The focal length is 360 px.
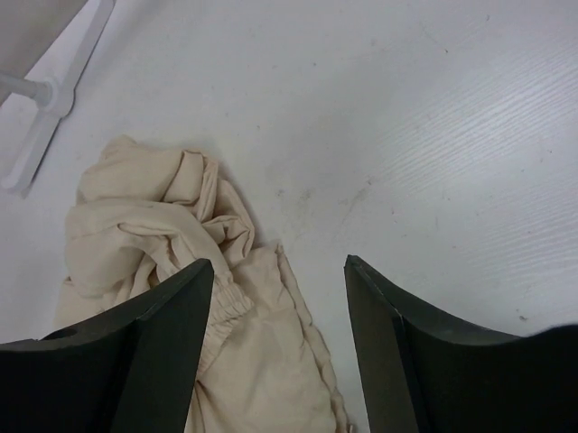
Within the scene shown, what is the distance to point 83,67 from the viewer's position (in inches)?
20.82

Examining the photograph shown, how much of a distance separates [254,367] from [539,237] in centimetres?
29.0

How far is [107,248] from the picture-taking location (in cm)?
36.7

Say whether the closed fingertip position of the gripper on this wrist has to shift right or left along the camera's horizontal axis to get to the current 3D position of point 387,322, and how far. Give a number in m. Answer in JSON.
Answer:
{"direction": "right", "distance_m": 0.028}

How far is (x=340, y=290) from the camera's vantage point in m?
0.339

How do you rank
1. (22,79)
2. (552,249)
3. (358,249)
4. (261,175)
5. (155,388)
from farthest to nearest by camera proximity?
1. (22,79)
2. (261,175)
3. (358,249)
4. (552,249)
5. (155,388)

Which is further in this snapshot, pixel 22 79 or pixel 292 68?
pixel 22 79

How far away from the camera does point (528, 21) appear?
0.274 m

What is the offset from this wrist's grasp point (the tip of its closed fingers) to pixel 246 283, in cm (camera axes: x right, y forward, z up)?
(-4.3, 23.5, -5.0)

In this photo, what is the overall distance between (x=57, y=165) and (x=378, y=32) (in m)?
0.506

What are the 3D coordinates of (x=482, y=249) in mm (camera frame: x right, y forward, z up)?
(154, 285, -24)

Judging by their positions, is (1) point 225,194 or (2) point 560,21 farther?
(1) point 225,194

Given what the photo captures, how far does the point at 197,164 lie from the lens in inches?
16.18

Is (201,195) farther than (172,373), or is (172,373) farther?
(201,195)

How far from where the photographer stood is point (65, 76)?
0.523 meters

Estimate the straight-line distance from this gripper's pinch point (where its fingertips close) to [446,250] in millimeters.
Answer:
201

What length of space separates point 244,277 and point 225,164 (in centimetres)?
12.8

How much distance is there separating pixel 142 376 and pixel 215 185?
32.7 cm

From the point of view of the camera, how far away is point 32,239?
0.577m

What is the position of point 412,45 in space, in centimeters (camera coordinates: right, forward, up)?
(10.7, 31.3, 15.4)

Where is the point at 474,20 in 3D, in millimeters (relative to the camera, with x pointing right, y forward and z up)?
(151, 291, 164)

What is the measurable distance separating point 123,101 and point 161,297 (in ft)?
1.530

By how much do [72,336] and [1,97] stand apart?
76.8 centimetres

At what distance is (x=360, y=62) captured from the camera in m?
0.334

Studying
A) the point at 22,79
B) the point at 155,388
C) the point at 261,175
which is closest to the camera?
the point at 155,388

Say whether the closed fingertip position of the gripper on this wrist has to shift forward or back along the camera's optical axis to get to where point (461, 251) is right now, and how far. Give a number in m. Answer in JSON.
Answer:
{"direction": "forward", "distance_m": 0.143}

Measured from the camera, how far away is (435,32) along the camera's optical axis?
0.304 metres
